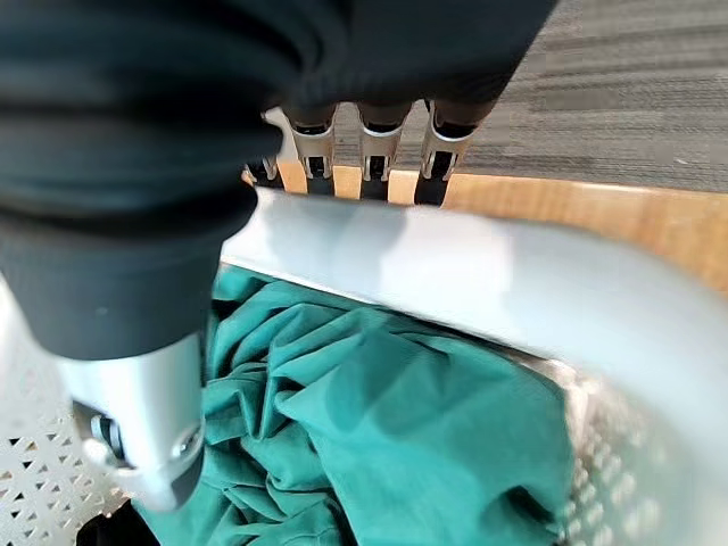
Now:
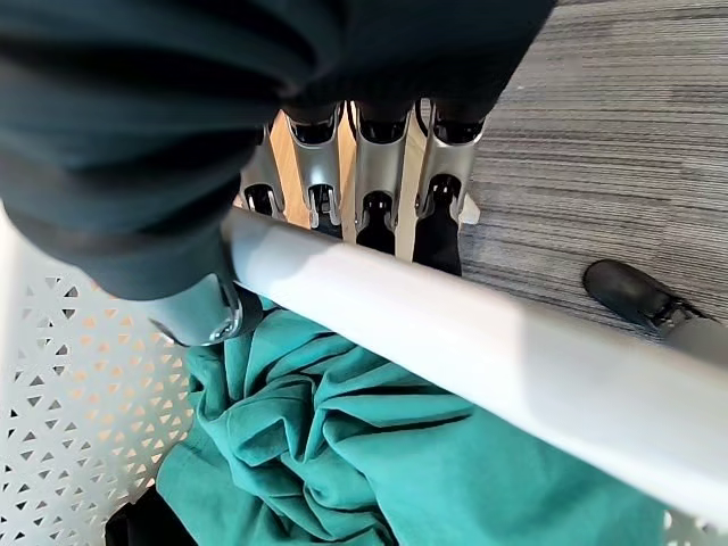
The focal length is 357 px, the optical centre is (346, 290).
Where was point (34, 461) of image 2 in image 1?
out of view
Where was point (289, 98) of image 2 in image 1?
on the gripper
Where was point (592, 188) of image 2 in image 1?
out of view
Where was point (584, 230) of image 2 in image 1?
out of view
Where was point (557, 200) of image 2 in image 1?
out of view
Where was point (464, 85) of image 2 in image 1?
on the gripper
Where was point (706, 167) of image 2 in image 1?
out of view
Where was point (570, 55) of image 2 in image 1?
out of view
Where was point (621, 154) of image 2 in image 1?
out of view
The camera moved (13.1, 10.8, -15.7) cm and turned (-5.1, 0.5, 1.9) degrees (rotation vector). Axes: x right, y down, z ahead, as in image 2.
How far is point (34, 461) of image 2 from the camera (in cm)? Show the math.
Same point in image 1: out of view, so can't triangulate
Depth: about 17.0 cm
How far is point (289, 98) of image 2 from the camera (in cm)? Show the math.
Same point in image 1: it moves with the camera, so can't triangulate
Depth: about 6.1 cm
